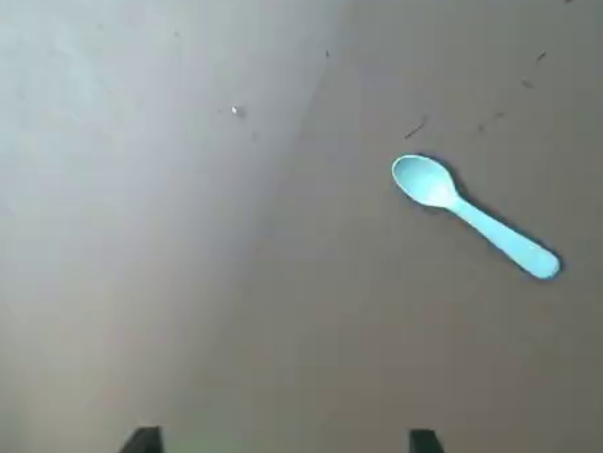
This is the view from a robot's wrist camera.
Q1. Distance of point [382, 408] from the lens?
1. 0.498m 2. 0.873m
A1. 1

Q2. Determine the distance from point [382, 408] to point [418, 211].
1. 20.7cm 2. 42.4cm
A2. 1

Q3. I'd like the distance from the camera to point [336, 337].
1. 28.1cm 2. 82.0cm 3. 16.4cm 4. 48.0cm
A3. 4

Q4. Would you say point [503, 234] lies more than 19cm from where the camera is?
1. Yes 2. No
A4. 1

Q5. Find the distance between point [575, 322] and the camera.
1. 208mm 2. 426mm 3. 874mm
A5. 2

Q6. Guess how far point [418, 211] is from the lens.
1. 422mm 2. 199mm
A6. 1

